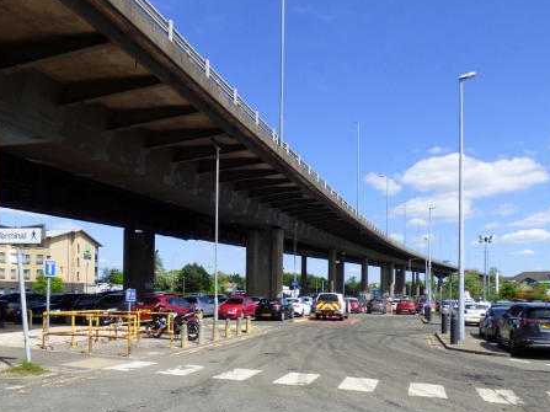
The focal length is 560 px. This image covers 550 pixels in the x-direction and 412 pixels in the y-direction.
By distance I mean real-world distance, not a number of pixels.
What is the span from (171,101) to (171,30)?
4362 mm

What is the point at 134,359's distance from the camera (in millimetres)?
14381

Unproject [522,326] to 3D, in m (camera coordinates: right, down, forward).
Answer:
(7.44, 3.63, 16.99)

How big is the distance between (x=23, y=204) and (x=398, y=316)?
3208 centimetres

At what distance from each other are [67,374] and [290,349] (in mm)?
7982

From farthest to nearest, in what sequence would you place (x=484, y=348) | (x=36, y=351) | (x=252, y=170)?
(x=252, y=170)
(x=484, y=348)
(x=36, y=351)

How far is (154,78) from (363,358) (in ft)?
39.9

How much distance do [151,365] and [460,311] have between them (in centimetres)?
1257

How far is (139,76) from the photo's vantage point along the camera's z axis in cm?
2033

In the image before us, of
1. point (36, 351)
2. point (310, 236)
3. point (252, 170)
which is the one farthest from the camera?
point (310, 236)

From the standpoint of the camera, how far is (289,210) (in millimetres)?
53836

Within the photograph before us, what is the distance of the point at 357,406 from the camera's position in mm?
8807

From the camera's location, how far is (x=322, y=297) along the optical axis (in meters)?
39.0

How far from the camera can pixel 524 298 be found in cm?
7793

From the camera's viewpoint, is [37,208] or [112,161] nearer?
[112,161]

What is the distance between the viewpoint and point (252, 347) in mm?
18513

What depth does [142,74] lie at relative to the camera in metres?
20.1

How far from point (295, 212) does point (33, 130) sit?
119ft

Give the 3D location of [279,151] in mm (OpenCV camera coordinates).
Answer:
(282, -3116, 32369)

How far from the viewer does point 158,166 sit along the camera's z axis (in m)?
29.5

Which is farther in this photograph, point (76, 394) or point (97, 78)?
point (97, 78)

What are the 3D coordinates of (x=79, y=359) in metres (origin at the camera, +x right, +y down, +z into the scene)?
(-4.82, 3.79, 13.76)

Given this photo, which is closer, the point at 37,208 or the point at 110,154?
the point at 110,154
